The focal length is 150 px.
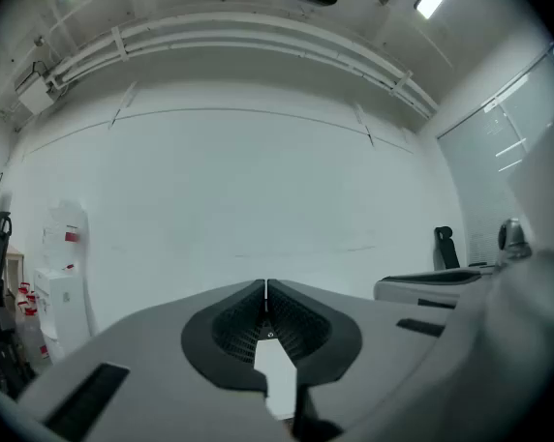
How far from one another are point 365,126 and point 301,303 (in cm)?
178.7

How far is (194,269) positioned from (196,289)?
4.30 inches

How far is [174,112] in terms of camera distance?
79.4 cm

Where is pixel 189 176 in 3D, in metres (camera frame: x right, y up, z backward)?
(-0.518, 0.261, -0.754)

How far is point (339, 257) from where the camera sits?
87.7 centimetres

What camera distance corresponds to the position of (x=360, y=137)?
3.772 feet

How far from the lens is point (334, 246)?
88.3cm

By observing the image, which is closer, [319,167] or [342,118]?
[319,167]

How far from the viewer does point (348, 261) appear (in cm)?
88.8

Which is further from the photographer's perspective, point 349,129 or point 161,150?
point 349,129

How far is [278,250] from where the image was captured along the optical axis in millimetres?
800

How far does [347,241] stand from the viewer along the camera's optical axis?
35.85 inches

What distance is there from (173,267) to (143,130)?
1.029m

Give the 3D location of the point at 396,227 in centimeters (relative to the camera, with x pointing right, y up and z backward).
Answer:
(99.9, -6.8, -105.1)

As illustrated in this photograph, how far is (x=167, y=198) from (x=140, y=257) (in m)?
0.374

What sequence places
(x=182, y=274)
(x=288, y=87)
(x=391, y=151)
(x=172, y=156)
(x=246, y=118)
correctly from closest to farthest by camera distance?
1. (x=182, y=274)
2. (x=172, y=156)
3. (x=246, y=118)
4. (x=288, y=87)
5. (x=391, y=151)

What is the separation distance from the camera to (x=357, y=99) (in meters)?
1.340

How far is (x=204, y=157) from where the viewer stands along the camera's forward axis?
0.794 m

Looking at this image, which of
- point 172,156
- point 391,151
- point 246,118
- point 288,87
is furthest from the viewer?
point 391,151

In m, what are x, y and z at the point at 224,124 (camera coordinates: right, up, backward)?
(-0.364, 0.680, -0.862)

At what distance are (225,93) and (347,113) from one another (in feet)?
3.895

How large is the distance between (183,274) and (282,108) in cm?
136.4

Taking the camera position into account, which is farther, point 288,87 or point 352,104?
point 352,104
